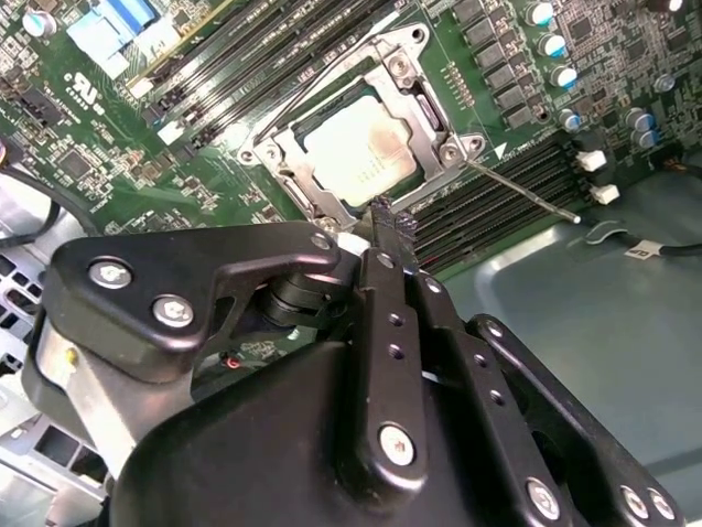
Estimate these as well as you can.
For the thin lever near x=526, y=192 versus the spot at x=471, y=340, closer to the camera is the spot at x=471, y=340.
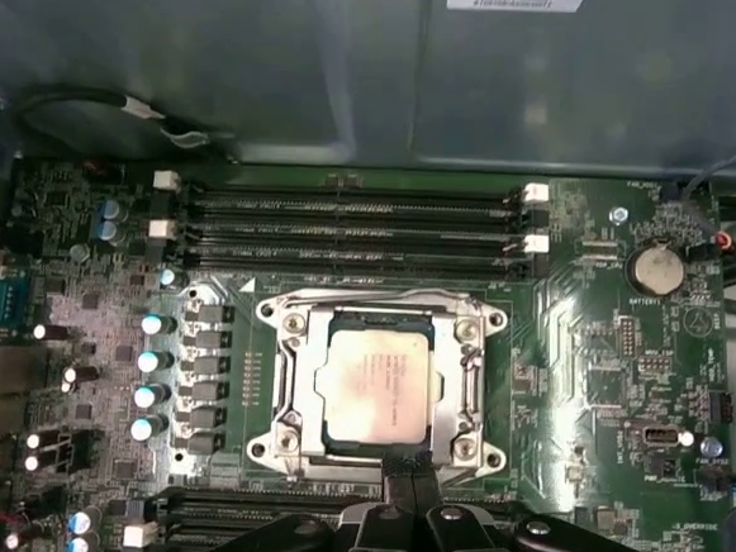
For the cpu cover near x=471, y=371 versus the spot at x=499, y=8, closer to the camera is the spot at x=499, y=8.
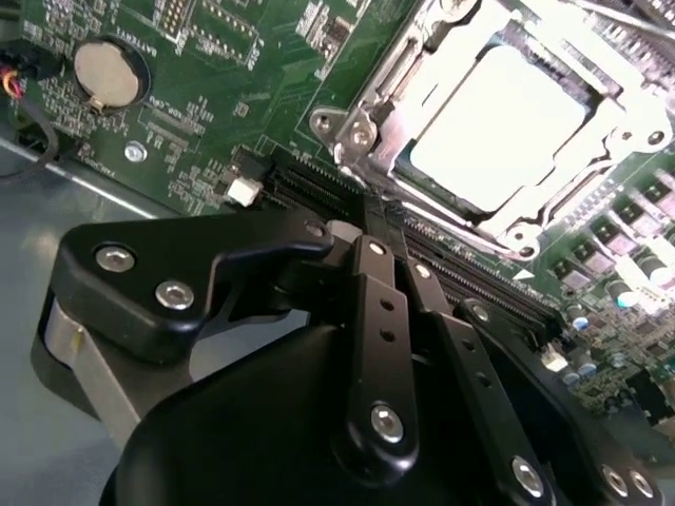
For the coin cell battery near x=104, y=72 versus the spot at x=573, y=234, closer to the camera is the coin cell battery near x=104, y=72.
